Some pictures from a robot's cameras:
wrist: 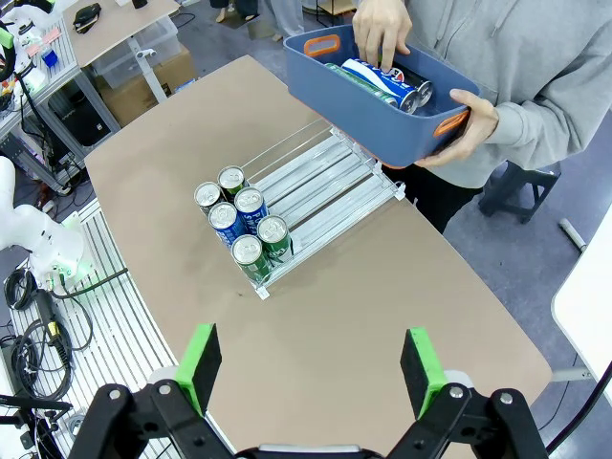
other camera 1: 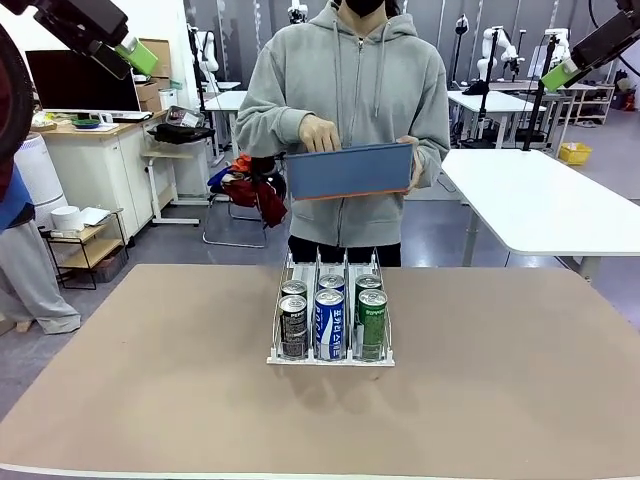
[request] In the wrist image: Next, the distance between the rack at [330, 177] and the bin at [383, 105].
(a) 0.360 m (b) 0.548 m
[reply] a
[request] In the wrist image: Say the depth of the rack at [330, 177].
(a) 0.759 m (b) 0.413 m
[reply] a
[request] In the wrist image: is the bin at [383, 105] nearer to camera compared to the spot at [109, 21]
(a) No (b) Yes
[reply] b
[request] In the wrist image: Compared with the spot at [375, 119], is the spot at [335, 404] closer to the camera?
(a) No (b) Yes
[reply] a
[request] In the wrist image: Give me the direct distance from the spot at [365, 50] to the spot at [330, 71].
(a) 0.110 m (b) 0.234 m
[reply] a
